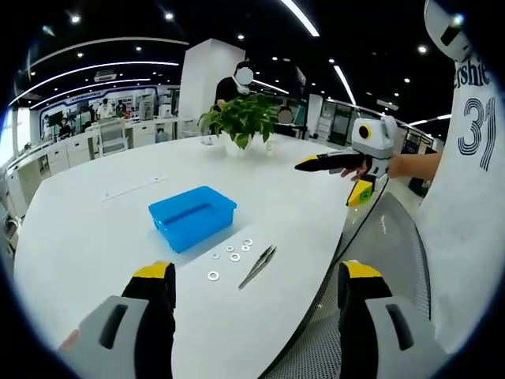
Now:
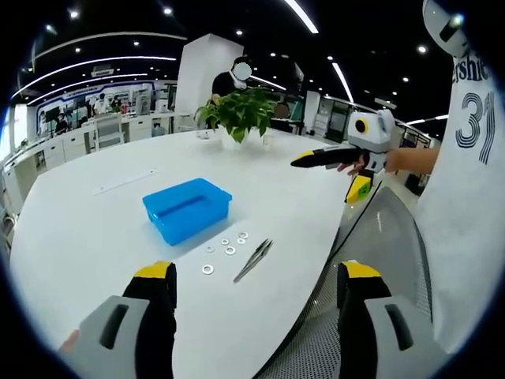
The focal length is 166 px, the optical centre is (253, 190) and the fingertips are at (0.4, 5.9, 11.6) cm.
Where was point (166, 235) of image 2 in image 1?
[172, 243]
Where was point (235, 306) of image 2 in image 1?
[240, 311]
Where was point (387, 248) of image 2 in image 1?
[389, 253]
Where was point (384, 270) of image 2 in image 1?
[385, 272]
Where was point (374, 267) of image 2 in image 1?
[375, 267]
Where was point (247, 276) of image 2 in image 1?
[251, 282]
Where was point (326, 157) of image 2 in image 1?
[329, 162]
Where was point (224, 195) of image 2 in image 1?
[229, 203]
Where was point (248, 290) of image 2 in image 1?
[253, 296]
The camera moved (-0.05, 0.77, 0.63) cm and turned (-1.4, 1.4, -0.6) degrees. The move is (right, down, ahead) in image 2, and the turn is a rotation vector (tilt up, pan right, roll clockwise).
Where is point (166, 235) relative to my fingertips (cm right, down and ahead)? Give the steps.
Match in image 1: (172, 243)
Lens distortion: too large to triangulate
Estimated depth: about 25.2 cm
Right of the camera: about -15.1 cm
Down from the camera: about 7.9 cm
Offset = (right, down, depth) - fingertips = (-15.1, 7.9, 25.2) - (0.4, 5.9, 11.6) = (-15.5, 2.0, 13.6) cm
If I closed now, would that point be between the fingertips? no
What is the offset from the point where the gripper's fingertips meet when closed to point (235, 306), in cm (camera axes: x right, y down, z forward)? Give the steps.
Match in image 1: (240, 311)
Lens distortion: too large to triangulate
Estimated depth: about 19.6 cm
Right of the camera: about -2.5 cm
Down from the camera: about 16.8 cm
Offset = (right, down, depth) - fingertips = (-2.5, 16.8, 19.6) - (0.4, 5.9, 11.6) = (-2.9, 10.9, 8.0) cm
If I closed now, would that point be between the fingertips? no
